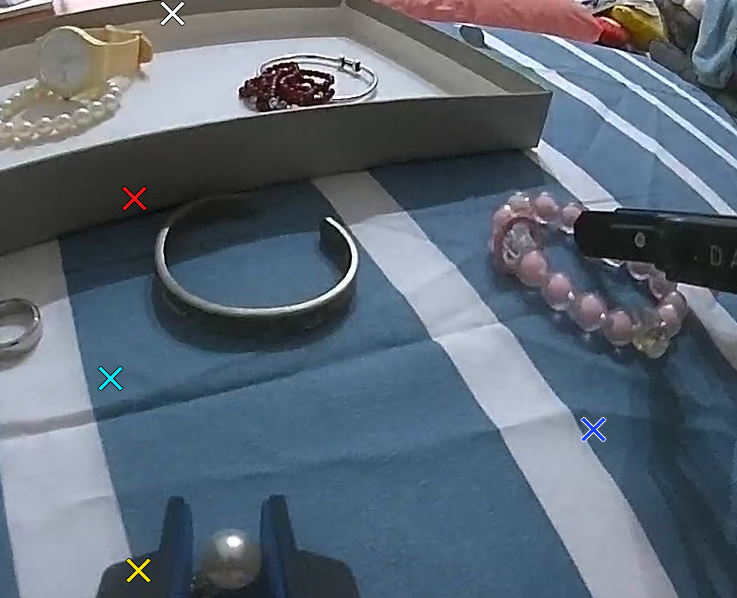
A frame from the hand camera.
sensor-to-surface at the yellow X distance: 0.083 metres
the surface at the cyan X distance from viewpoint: 0.142 metres
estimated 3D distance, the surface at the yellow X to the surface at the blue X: 0.136 metres
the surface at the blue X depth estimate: 0.163 metres
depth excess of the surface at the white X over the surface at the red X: 0.144 metres
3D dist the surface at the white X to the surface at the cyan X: 0.292 metres
